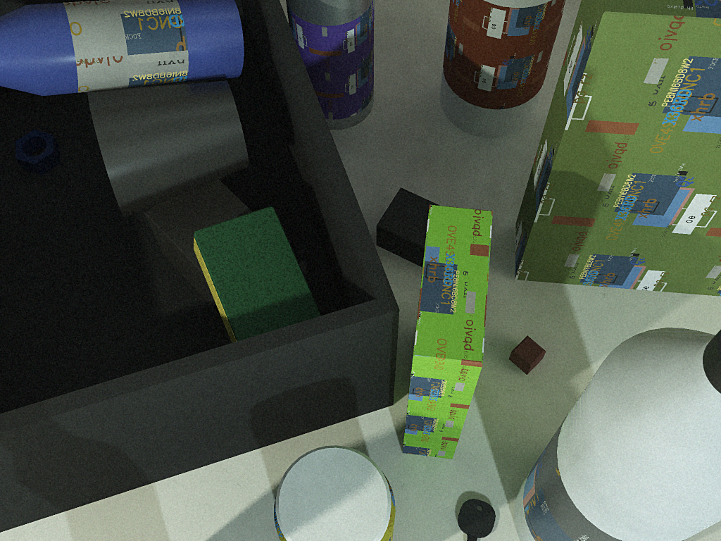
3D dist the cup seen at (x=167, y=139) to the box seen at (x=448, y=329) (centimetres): 24.7
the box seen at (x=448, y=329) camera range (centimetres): 44.6
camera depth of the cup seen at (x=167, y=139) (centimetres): 56.9
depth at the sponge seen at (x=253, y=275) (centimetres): 56.9
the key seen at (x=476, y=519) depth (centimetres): 58.3
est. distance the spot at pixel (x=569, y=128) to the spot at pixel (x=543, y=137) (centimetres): 8.2
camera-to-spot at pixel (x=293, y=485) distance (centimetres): 47.9
